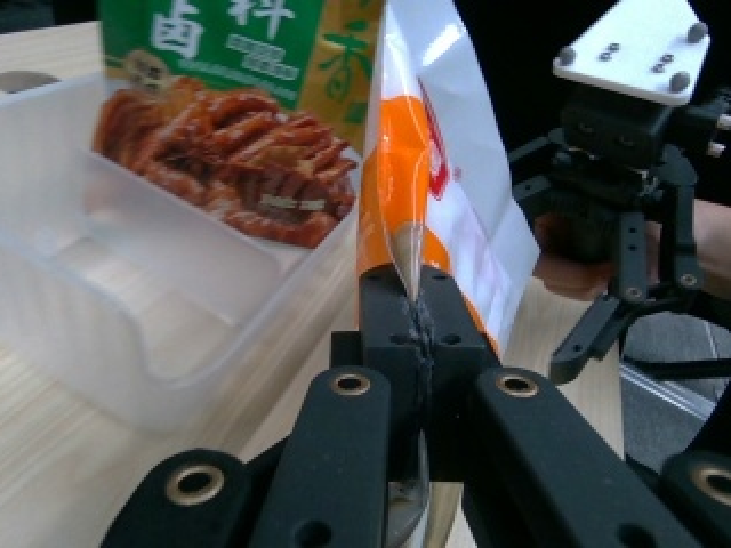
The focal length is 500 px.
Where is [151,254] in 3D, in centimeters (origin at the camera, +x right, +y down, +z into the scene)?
(-12.3, -1.1, 28.3)

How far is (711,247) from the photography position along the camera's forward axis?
34.6 cm

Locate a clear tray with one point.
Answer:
(46, 261)

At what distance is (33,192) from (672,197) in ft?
1.037

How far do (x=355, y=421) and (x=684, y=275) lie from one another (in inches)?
7.64

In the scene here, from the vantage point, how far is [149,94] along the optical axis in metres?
0.258

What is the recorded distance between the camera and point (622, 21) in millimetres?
222

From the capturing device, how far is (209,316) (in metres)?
0.280

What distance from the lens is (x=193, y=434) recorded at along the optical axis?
0.229 meters

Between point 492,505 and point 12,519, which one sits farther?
point 12,519

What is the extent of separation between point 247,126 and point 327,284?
0.371ft

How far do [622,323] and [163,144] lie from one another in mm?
248

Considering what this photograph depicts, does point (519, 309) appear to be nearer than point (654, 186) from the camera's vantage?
No

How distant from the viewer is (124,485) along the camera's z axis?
0.204m

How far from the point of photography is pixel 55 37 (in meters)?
0.472

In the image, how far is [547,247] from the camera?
293 mm

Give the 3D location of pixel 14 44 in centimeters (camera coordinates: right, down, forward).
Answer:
(-31.6, -20.7, 43.9)
